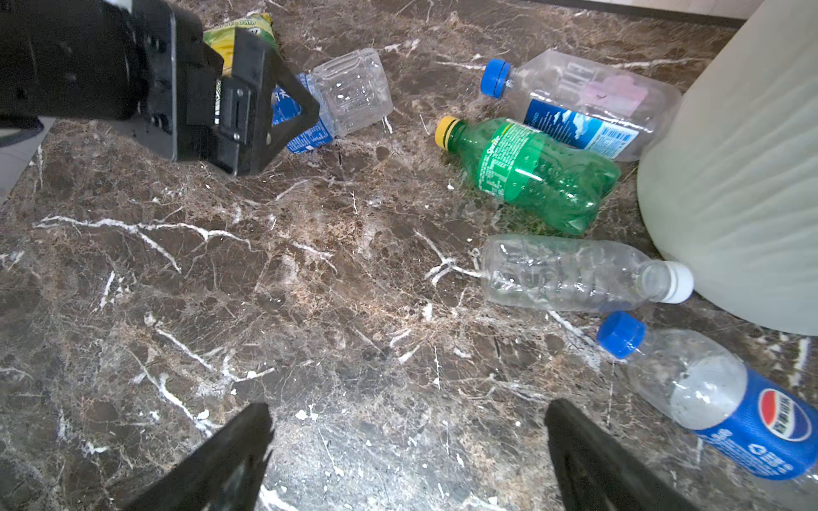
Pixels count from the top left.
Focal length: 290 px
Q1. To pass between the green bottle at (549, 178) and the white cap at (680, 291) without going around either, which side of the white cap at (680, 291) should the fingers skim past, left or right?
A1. Left.

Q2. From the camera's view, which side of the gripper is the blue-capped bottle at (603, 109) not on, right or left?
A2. Left.

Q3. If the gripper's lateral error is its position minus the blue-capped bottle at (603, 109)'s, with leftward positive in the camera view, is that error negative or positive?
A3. Positive.

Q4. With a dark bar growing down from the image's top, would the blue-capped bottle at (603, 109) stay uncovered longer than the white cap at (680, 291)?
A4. No.

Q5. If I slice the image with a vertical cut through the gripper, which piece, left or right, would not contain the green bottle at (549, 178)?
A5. Left.

